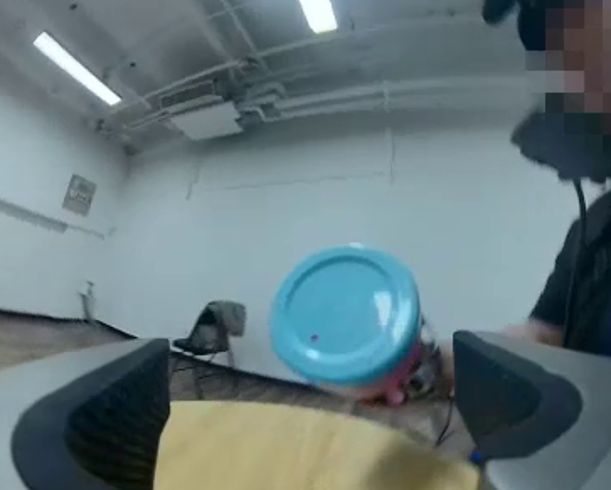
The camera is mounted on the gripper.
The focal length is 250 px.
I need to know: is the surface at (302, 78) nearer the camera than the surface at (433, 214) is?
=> No.
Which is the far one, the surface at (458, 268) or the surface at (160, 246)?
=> The surface at (160, 246).
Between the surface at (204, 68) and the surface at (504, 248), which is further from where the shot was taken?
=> The surface at (204, 68).
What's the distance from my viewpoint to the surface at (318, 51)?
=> 9.4 ft.
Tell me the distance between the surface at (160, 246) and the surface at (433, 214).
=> 13.8 ft.
